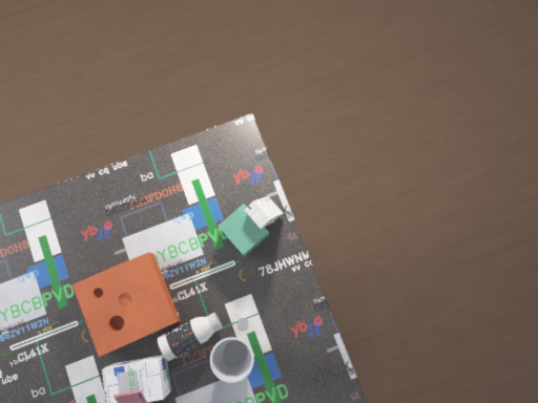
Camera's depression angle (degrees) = 80
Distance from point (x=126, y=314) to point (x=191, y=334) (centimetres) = 12
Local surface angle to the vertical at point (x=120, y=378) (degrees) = 90
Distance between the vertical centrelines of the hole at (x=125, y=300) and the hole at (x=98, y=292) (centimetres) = 5
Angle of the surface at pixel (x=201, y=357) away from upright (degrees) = 90
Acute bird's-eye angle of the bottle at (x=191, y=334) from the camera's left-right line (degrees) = 27
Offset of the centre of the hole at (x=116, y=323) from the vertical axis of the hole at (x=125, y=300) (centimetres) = 4
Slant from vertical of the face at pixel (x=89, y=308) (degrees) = 90
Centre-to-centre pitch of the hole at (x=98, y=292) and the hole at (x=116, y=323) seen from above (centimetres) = 6
